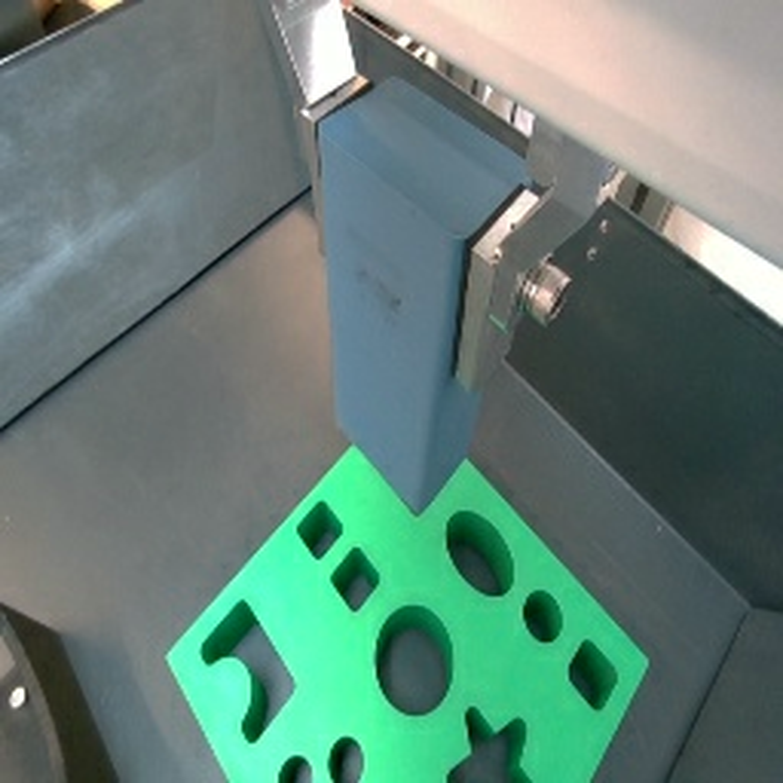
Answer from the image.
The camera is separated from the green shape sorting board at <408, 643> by 36.6 centimetres.
